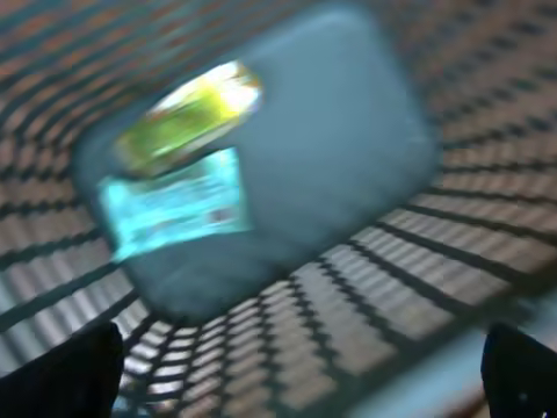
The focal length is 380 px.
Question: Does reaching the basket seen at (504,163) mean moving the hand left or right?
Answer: right

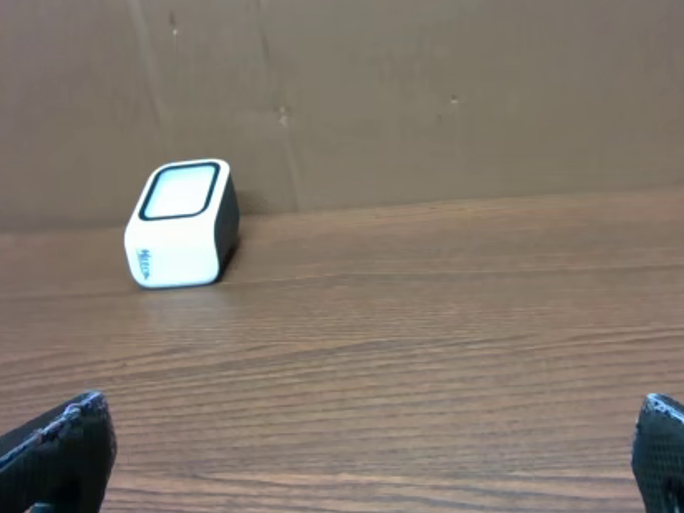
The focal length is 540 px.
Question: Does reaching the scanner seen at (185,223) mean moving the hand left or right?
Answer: left

